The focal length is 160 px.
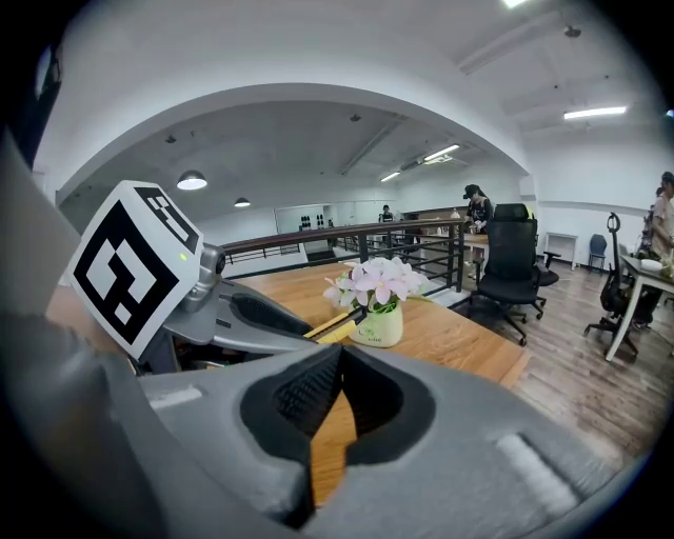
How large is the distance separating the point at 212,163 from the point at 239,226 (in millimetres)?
2068

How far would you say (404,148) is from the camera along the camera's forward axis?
12.743 ft

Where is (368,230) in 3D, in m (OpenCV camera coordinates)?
(0.221, -0.286, 1.202)

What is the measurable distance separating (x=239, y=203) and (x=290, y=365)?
562.4cm

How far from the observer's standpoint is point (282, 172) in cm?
453.2

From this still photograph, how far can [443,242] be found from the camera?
1575mm

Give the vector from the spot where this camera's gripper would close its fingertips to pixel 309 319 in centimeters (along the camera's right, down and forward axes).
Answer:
(-8.0, 9.8, 33.5)

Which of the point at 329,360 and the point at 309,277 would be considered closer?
the point at 329,360

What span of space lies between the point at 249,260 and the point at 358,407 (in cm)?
596.4

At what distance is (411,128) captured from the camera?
114.21 inches

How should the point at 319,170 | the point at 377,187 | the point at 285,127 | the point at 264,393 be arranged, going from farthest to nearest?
the point at 377,187, the point at 319,170, the point at 285,127, the point at 264,393

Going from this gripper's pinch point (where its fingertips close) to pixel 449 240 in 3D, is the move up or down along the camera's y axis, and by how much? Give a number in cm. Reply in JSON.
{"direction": "up", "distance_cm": 36.4}

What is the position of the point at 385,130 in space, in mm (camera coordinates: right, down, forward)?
(1061, -3134, 2910)

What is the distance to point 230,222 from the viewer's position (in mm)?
4437

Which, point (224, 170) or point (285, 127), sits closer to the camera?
point (285, 127)

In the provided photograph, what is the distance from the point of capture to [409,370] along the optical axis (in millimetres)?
66

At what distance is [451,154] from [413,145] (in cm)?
113.4

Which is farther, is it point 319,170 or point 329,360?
point 319,170

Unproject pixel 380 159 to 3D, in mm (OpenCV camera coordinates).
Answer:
(1344, -3513, 4552)

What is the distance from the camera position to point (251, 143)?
2.790 metres

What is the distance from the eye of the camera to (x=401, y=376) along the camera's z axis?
2.44 inches

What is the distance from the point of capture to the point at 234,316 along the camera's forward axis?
105 millimetres

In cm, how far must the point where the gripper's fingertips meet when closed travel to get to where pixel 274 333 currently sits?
4.7

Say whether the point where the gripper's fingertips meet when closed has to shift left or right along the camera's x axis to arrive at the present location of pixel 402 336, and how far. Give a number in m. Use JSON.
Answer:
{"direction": "right", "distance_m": 0.151}

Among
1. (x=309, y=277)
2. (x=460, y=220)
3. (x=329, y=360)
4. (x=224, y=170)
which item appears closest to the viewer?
(x=329, y=360)

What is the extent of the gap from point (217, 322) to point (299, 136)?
4.223 metres

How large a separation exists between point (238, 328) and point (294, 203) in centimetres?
548.8
